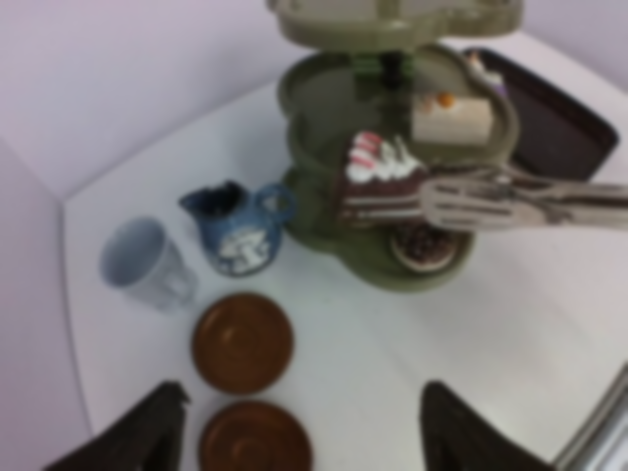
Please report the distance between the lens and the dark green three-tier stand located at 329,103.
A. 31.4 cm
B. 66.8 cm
A
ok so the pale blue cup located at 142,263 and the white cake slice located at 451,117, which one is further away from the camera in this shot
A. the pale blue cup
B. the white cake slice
A
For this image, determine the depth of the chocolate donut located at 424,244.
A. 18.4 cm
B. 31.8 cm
B
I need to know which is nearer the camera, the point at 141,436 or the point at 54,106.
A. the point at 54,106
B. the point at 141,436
B
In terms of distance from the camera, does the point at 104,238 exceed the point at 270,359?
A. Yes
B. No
A
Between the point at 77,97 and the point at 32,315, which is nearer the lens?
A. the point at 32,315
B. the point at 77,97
A
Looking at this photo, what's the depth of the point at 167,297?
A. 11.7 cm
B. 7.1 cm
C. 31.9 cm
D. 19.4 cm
C
